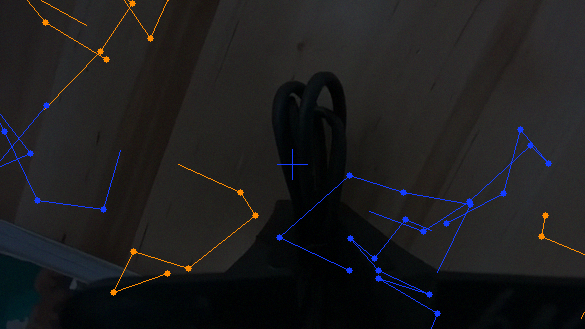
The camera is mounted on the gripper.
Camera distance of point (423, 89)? 3.8 inches.
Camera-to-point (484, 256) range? 4.3 inches.
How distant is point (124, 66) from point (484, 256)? 5.6 inches.
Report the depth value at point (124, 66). 3.8 inches.
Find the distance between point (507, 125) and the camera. 3.9 inches.
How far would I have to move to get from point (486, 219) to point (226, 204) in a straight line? 3.7 inches.
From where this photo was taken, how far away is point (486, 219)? 4.2 inches.
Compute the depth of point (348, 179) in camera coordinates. 4.1 inches.
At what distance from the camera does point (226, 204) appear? 4.1 inches.
